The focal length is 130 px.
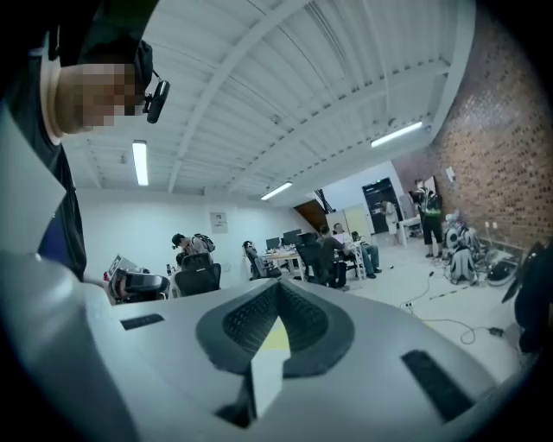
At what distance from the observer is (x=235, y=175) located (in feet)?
10.453

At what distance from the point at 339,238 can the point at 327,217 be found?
12.454ft

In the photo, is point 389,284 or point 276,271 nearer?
point 389,284

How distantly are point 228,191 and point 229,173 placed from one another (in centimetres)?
71.9

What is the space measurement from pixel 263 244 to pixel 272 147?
9.973ft

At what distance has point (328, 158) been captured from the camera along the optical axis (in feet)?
10.529

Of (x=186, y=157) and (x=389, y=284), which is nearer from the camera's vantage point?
(x=389, y=284)

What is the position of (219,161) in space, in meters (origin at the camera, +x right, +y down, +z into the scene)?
(-1.232, -1.168, 2.488)

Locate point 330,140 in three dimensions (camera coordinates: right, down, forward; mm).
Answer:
(1126, -1667, 2475)

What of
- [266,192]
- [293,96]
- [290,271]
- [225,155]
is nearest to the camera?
[293,96]

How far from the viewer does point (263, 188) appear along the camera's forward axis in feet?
14.289

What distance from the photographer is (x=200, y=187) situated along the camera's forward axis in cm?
330.6

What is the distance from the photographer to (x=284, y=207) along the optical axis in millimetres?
5800

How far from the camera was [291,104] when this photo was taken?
1.548m

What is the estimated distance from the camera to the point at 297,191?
453.2cm

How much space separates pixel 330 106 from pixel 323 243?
213.9 centimetres

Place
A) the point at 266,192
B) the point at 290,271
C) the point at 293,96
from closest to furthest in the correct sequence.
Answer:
the point at 293,96 < the point at 290,271 < the point at 266,192

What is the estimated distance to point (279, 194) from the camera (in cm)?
489.2

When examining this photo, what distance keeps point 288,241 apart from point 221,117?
314.9cm

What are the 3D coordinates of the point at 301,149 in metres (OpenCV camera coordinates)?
(0.530, -1.508, 2.696)

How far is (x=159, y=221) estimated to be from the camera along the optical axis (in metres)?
2.391

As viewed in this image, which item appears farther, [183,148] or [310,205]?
[310,205]

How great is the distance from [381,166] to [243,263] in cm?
869.5
